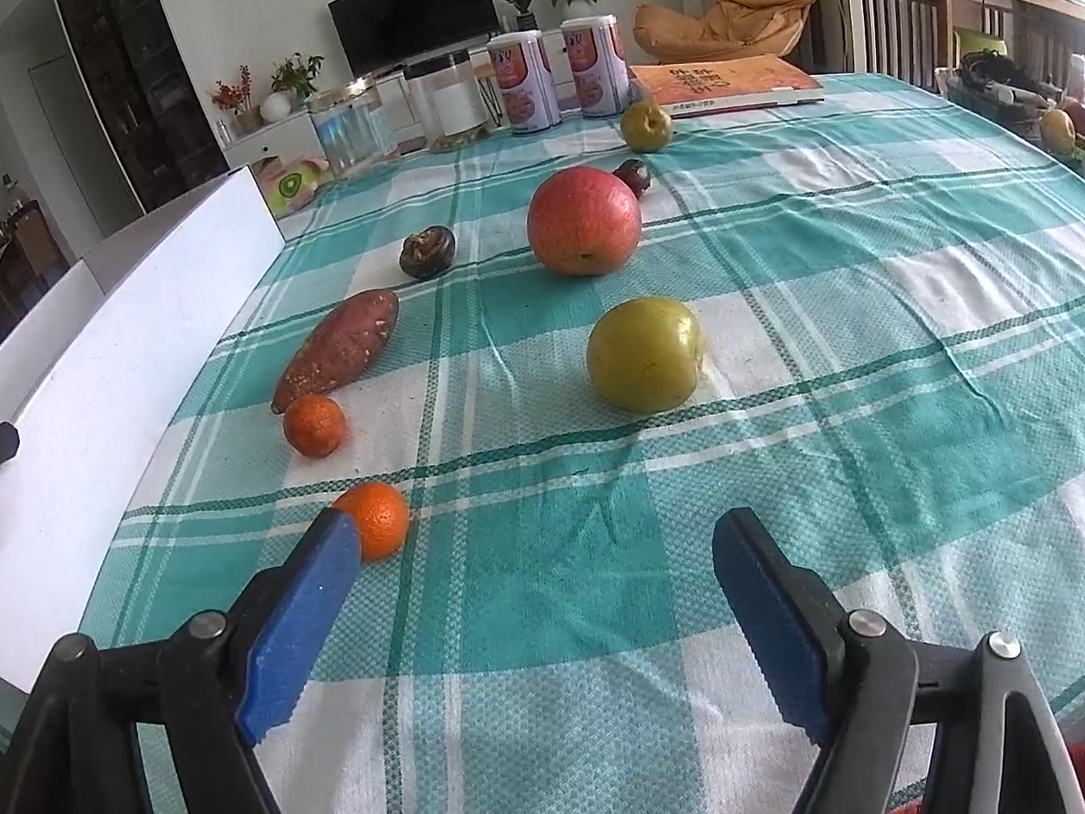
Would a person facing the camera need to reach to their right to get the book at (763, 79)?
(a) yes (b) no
(b) no
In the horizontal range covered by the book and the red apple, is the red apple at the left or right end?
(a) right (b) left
(b) left
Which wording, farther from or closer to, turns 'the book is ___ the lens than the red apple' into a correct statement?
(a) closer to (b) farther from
(b) farther from
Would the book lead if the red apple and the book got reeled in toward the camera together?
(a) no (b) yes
(a) no
